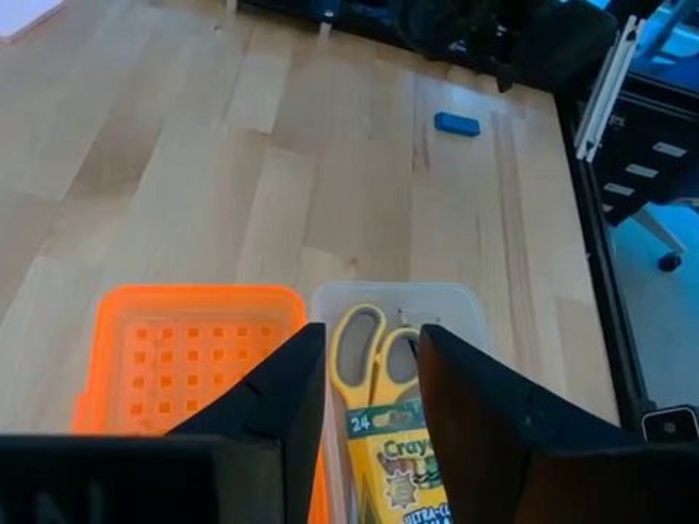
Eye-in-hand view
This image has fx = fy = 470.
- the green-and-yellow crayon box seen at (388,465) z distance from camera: 0.278 m
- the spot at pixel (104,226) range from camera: 0.350 m
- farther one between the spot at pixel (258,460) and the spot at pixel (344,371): the spot at pixel (344,371)
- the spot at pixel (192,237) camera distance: 0.366 m
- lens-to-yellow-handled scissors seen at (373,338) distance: 0.354 m
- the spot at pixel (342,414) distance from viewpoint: 0.323 m
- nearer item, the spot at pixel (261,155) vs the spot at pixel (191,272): the spot at pixel (191,272)
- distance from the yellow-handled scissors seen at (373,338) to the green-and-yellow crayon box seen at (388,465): 0.098 m
